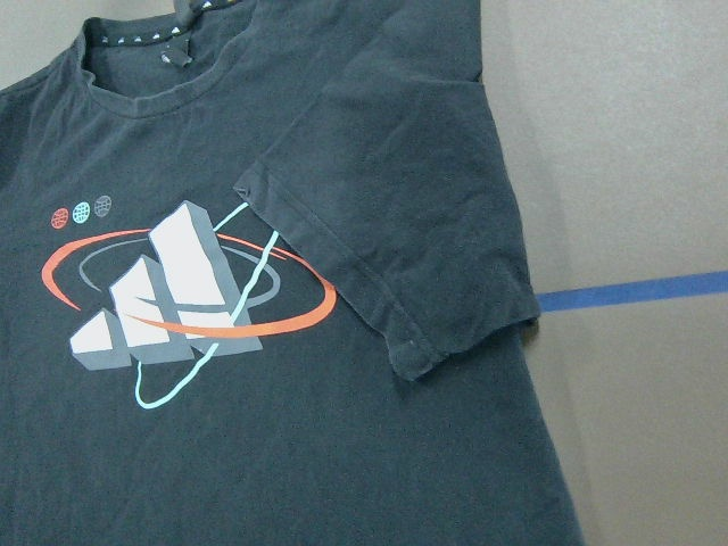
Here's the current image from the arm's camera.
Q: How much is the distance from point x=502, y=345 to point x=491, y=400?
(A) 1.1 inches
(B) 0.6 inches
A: A
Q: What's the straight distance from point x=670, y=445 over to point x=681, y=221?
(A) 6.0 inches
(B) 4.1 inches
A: B
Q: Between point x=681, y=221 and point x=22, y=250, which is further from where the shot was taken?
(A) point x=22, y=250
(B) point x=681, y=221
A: A
